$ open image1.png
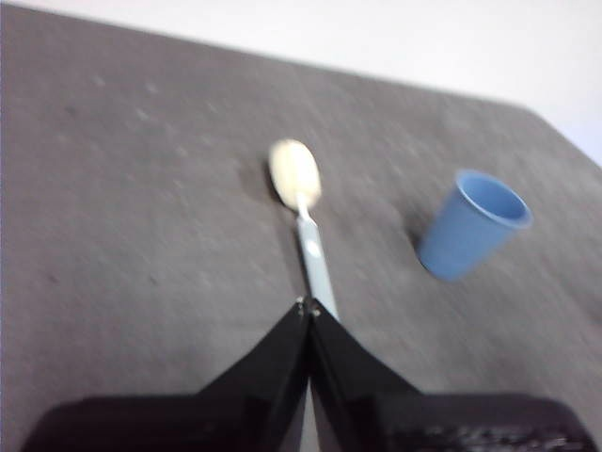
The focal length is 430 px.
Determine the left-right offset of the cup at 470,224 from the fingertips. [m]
Seen from the wrist camera, the cup at 470,224 is offset from the fingertips by 0.165 meters to the right.
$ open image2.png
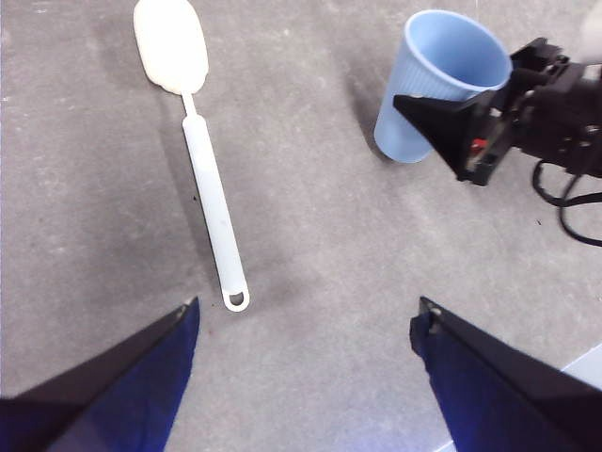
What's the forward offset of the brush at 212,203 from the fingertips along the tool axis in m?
Ignoring sideways offset, the brush at 212,203 is ahead of the fingertips along the approach axis by 0.207 meters.
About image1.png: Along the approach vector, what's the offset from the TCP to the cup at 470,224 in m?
Only counting the approach direction, the cup at 470,224 is forward of the fingertip plane by 0.292 meters.
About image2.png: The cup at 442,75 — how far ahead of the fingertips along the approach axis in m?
Depth-wise, along the approach, the cup at 442,75 lies in front of the fingers by 0.209 meters.
